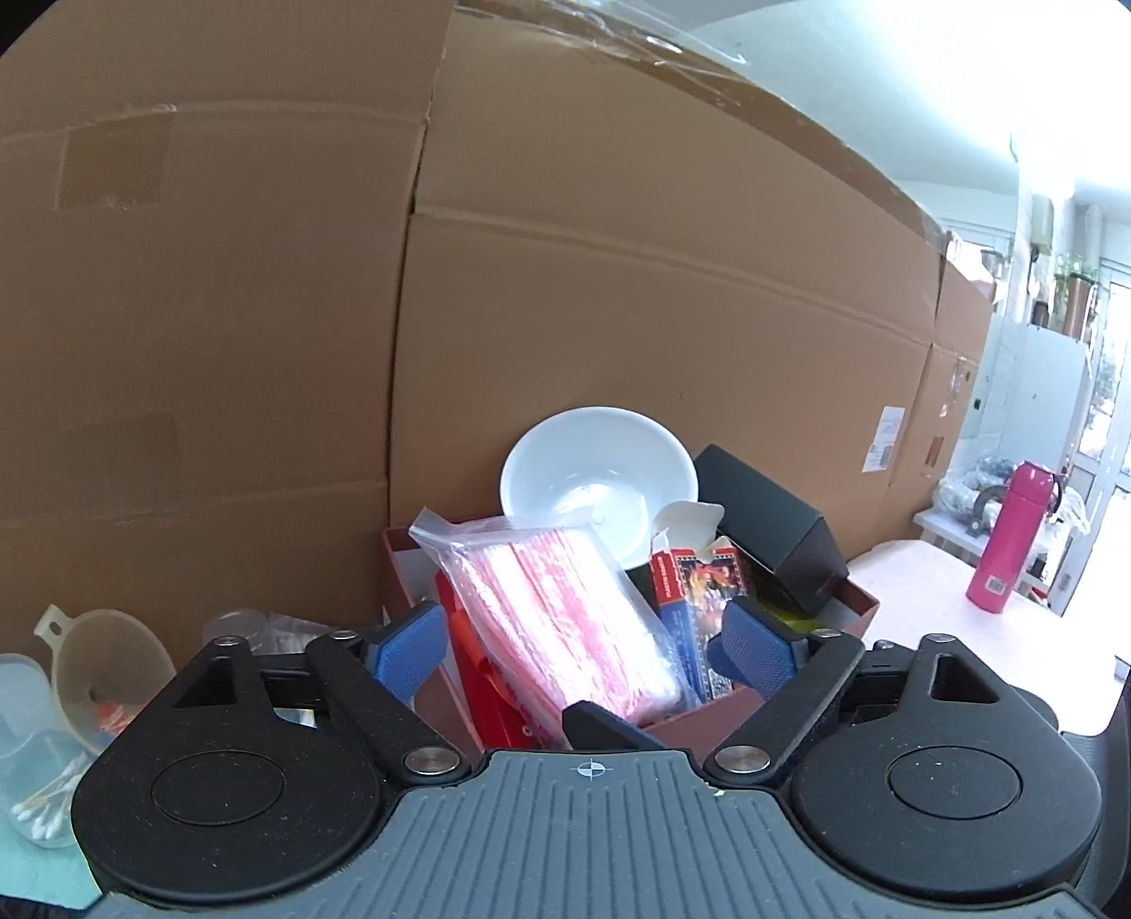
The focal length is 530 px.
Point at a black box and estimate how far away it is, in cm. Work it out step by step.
Pixel: (771, 524)
Endpoints: (740, 547), (801, 500)
Size in the image = sqrt((801 - 740)^2 + (547 - 500)^2) = 77 px
Real size: about 4.5 cm
Depth = focal length * real size / size in the image = 530 * 4.5 / 77 = 31.0 cm
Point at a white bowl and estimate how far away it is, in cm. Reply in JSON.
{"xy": [598, 481], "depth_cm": 34.6}
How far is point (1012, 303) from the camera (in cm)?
92.1
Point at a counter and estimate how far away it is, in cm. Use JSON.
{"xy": [941, 601], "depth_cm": 54.3}
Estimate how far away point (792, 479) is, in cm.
52.3
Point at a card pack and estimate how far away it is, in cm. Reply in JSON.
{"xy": [697, 577], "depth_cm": 26.8}
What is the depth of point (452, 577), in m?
0.21
